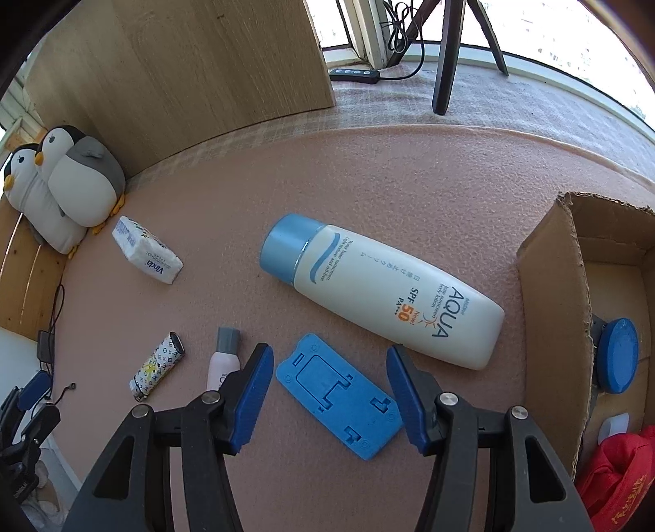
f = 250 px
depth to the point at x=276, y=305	16.2 centimetres
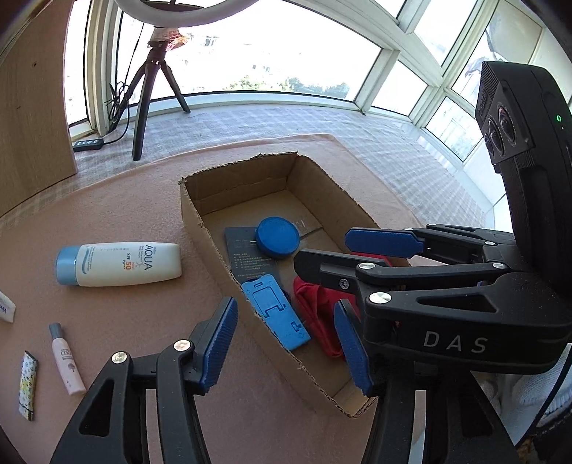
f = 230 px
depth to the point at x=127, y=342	14.7 centimetres
